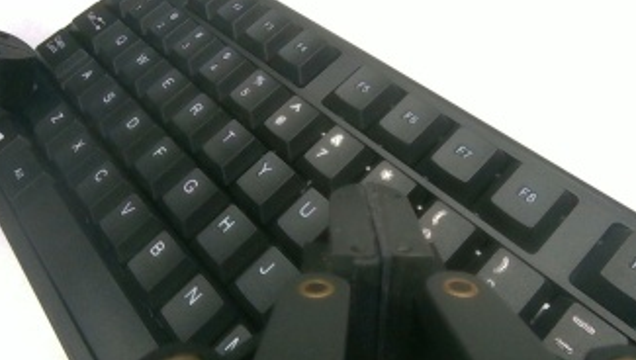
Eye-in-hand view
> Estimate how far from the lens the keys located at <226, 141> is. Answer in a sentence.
From where the picture was taken, the keys located at <226, 141> is about 13.3 centimetres away.
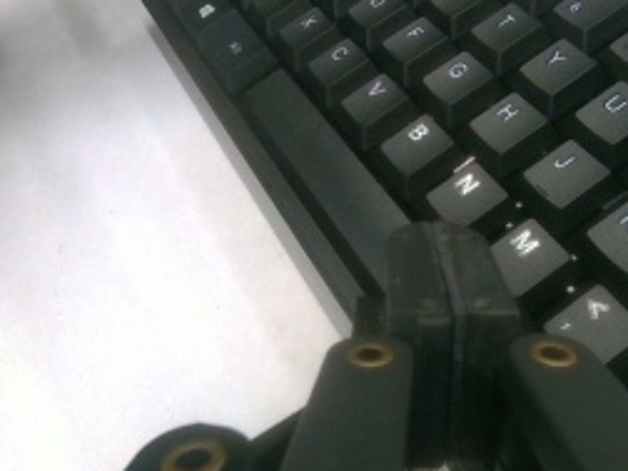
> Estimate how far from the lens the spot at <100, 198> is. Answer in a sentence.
From where the picture was taken, the spot at <100, 198> is about 17.7 centimetres away.
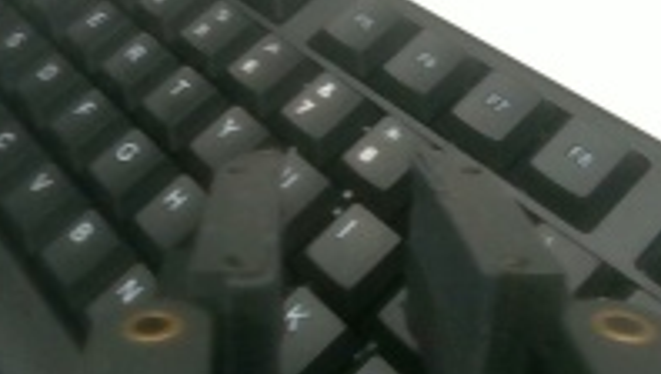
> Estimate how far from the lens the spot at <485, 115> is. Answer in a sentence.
From where the picture was taken, the spot at <485, 115> is about 14.5 centimetres away.
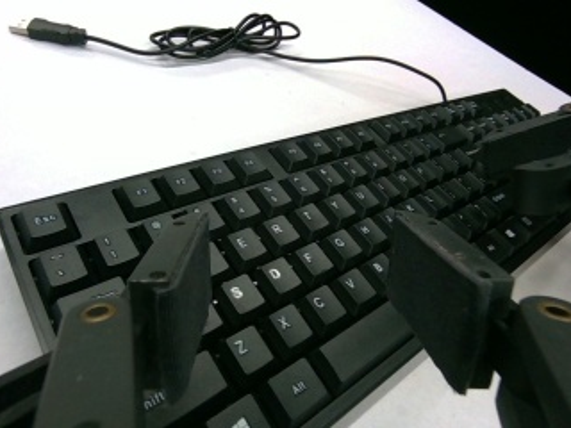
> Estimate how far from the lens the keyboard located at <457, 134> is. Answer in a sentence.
From where the picture was taken, the keyboard located at <457, 134> is about 28.7 centimetres away.
